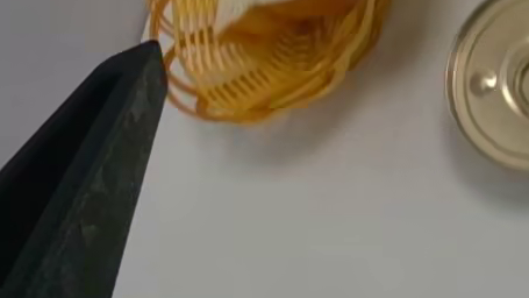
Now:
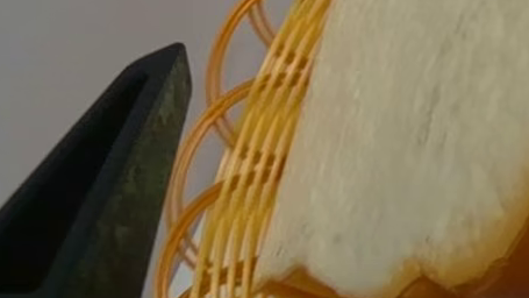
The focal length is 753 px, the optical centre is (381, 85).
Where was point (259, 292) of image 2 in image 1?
[218, 45]
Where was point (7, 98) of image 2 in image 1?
out of view
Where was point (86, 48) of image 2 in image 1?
out of view
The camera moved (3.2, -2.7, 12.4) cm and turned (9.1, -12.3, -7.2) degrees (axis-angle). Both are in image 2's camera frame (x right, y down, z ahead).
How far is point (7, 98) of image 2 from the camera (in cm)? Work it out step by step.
Same point in image 1: out of view, so can't triangulate
Estimated depth ≈ 24.2 cm
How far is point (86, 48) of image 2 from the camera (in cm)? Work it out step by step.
Same point in image 1: out of view, so can't triangulate
Estimated depth ≈ 25.6 cm
